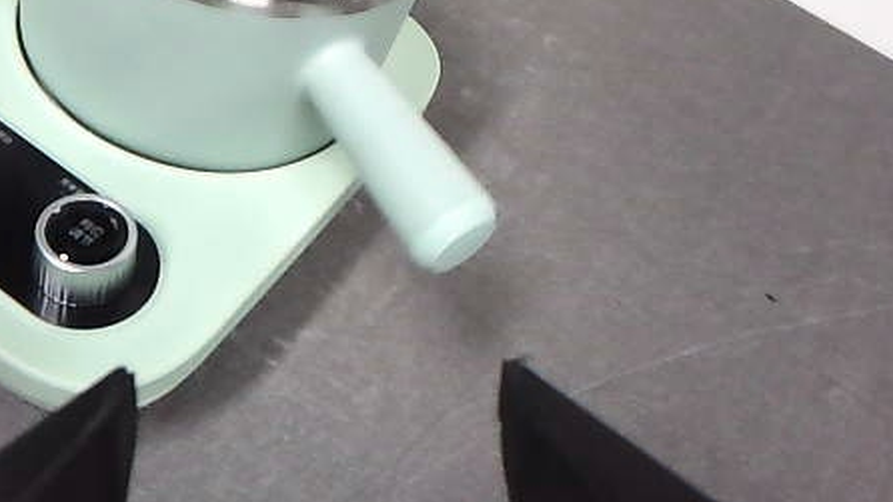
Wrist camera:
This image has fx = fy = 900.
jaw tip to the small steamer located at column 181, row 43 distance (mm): 196
